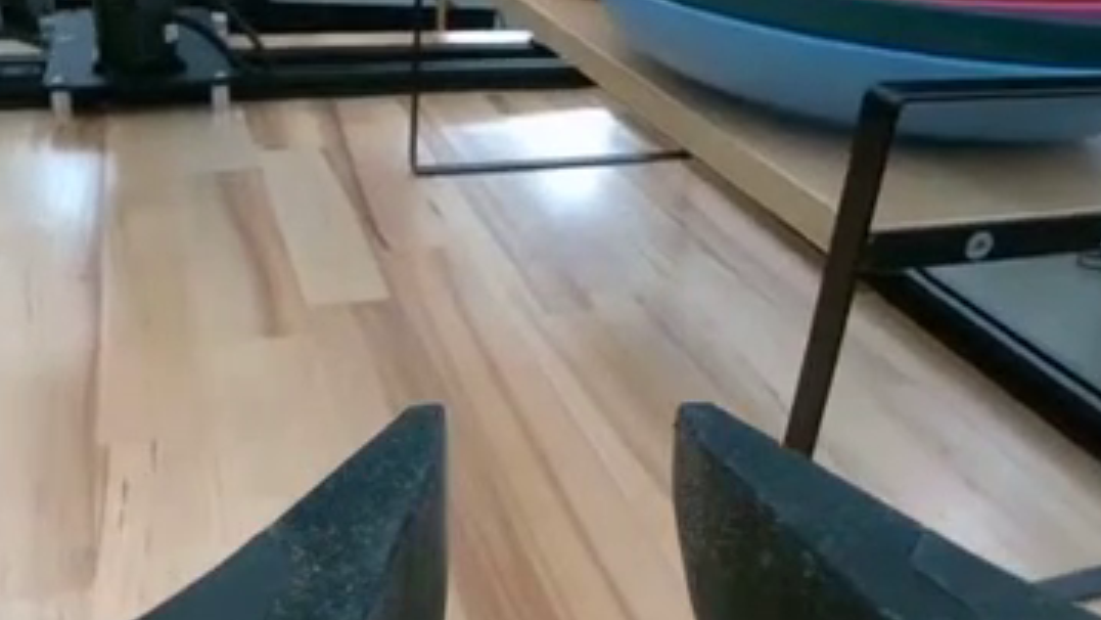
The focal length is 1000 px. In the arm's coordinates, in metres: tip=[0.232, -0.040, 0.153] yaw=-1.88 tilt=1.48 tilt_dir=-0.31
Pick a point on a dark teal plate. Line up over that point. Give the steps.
Dark teal plate: at (847, 16)
Spot straight below the gripper: below the image
Gap right in the image ≈ 0.081 m
Gap up in the image ≈ 0.164 m
Image right, in the arm's axes = (cos(yaw), sin(yaw)) = (cos(-1.88), sin(-1.88)) = (-0.304, -0.953)
Image up, in the arm's axes = (-sin(yaw), cos(yaw)) = (0.953, -0.304)
Move = gap right × image right + gap up × image up = 0.081 × (-0.304, -0.953) + 0.164 × (0.953, -0.304) = (0.132, -0.127) m
Target = tip + move = (0.232, -0.040) + (0.132, -0.127) = (0.364, -0.167) m
Length of the move = √(0.132² + (-0.127)²) = 0.183 m
Lined up before the move (within 0.02 m)? 0.183 ≥ 0.02, so no
